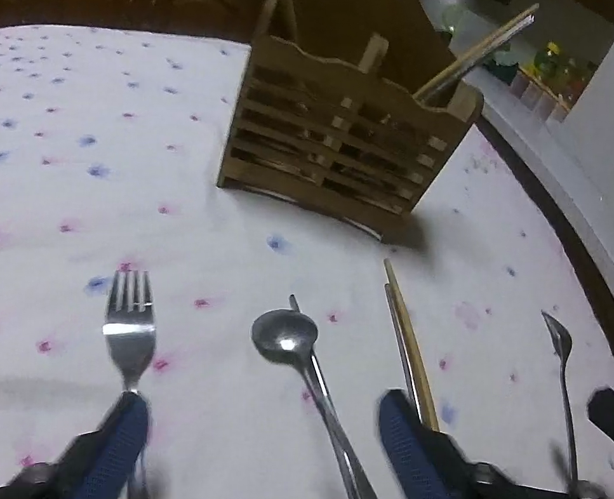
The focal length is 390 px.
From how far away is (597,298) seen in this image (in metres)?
0.430

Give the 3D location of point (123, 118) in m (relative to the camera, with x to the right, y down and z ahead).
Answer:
(-0.149, -0.114, 0.291)

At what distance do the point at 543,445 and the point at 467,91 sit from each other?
256 millimetres

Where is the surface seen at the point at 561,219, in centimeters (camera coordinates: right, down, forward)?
(38.9, -5.7, 50.5)

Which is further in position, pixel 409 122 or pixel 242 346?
pixel 409 122

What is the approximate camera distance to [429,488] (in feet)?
0.245

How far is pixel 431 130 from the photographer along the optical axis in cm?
23.6

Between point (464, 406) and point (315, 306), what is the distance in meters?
0.118

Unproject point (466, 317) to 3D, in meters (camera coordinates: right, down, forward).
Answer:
(0.124, 0.049, 0.281)

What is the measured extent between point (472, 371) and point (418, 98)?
7.73 inches

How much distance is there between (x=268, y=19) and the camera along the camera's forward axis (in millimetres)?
197

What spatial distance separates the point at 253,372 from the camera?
18.6cm

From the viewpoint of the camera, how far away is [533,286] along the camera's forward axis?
35.9cm

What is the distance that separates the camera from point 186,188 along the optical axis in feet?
0.845

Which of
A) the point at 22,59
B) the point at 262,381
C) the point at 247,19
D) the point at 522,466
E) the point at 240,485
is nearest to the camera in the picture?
the point at 240,485

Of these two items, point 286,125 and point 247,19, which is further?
point 247,19

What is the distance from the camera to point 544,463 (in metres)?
0.215

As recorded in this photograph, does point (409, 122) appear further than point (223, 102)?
No

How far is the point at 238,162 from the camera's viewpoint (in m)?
0.263

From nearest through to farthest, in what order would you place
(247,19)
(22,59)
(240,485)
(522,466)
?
(240,485)
(522,466)
(22,59)
(247,19)

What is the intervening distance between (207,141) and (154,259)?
135 millimetres

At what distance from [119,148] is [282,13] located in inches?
5.98

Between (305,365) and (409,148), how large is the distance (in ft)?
0.503
